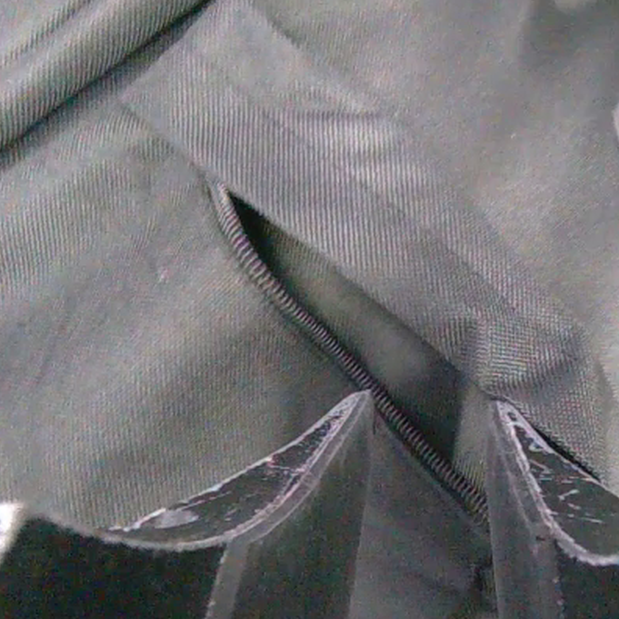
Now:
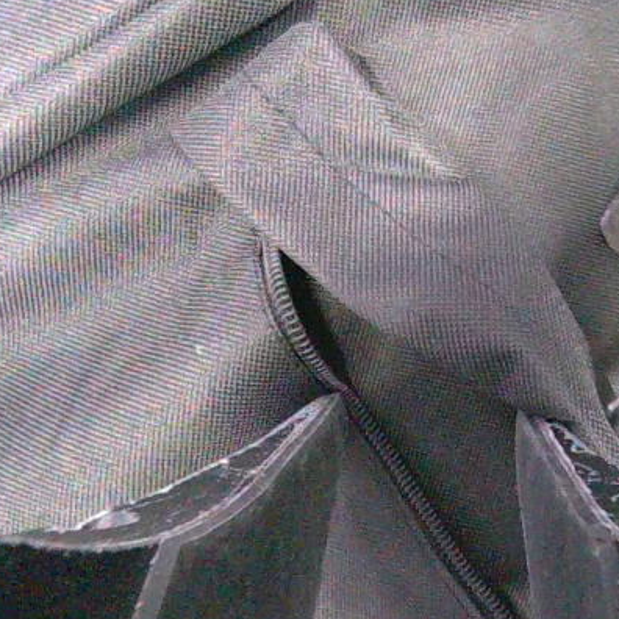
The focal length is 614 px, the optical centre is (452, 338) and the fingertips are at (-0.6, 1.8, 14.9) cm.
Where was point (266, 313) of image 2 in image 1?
[222, 249]
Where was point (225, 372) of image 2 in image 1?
[192, 306]
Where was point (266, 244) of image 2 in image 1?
[214, 186]
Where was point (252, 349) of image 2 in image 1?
[213, 282]
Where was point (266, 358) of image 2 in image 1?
[228, 290]
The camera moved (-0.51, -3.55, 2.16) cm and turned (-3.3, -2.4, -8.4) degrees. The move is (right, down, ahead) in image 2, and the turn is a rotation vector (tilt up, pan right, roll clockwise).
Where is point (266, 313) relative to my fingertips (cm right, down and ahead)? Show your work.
In image 1: (222, 249)
Lens distortion: small
With the camera's turn undone = (222, 249) rotated by (3.3, 2.4, 8.4) degrees = (266, 183)
Parallax in y = 183 − 313 = -130 px
Pixels from centre = 183 − 338 = -155 px
Depth = (focal length × move down − pixels from centre × move ahead) / parallax = (614 × (-3.55) − (-155) × 2.16) / (-130) = (-2179.7 − (-334.8)) / (-130) = -1844.9 / (-130) = 14.2 cm
Right of the camera = (x − centre x) × depth / focal length = (266 − 452) × 14.2 / 614 = -4.3 cm
Down from the camera = (y − centre y) × depth / focal length = (313 − 338) × 14.2 / 614 = -0.6 cm
From the fingertips = (right, down, depth) − fingertips = (-4.3, -0.6, 14.2) − (-0.6, 1.8, 14.9) = (-3.7, -2.4, -0.7) cm
Would the fingertips close on that exact spot? no
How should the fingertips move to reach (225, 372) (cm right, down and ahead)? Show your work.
In image 1: (192, 306)
Lens distortion: small
With the camera's turn undone = (192, 306) rotated by (3.3, 2.4, 8.4) degrees = (230, 236)
Parallax in y = 236 − 372 = -136 px
Pixels from centre = 236 − 338 = -102 px
Depth = (focal length × move down − pixels from centre × move ahead) / parallax = (614 × (-3.55) − (-102) × 2.16) / (-136) = (-2179.7 − (-220.32)) / (-136) = -1959.38 / (-136) = 14.4 cm
Right of the camera = (x − centre x) × depth / focal length = (225 − 452) × 14.4 / 614 = -5.3 cm
Down from the camera = (y − centre y) × depth / focal length = (372 − 338) × 14.4 / 614 = 0.8 cm
From the fingertips = (right, down, depth) − fingertips = (-5.3, 0.8, 14.4) − (-0.6, 1.8, 14.9) = (-4.7, -1.0, -0.5) cm
Would the fingertips close on that exact spot? maybe
